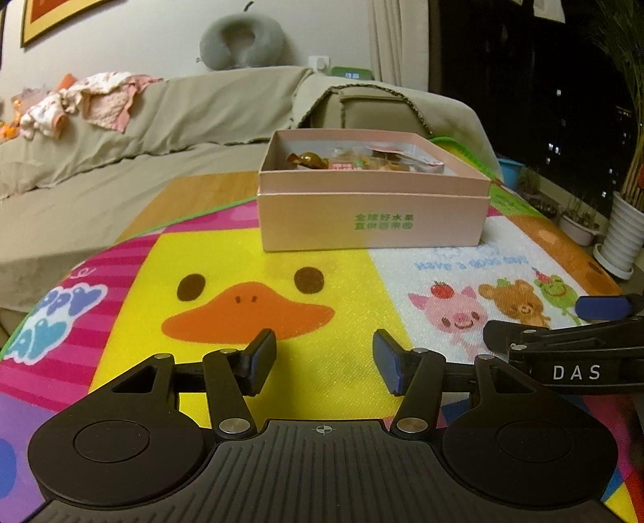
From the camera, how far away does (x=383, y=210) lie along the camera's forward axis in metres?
0.230

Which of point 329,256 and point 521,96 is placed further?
point 521,96

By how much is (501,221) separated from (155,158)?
0.919m

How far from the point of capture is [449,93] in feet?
2.399

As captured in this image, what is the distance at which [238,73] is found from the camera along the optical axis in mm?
853

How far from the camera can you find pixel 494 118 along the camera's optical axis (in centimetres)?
246.1

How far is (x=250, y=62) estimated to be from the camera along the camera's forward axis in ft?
3.024

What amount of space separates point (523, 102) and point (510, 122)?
0.287 m

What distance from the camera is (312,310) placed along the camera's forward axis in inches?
7.52

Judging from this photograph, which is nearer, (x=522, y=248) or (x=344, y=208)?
(x=344, y=208)

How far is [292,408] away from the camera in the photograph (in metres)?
0.132

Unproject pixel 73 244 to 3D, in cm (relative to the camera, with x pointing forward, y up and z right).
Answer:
(45.7, 4.1, -50.8)

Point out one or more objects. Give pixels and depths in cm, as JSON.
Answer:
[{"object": "pink box", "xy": [374, 193], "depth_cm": 22.1}, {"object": "play mat", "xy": [334, 266], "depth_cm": 23.1}]

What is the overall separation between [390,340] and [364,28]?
52.98 inches

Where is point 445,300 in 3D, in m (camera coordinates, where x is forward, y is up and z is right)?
(0.199, -0.025, 0.086)

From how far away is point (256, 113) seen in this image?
2.986ft

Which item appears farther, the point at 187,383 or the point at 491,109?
the point at 491,109

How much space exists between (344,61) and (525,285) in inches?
48.05
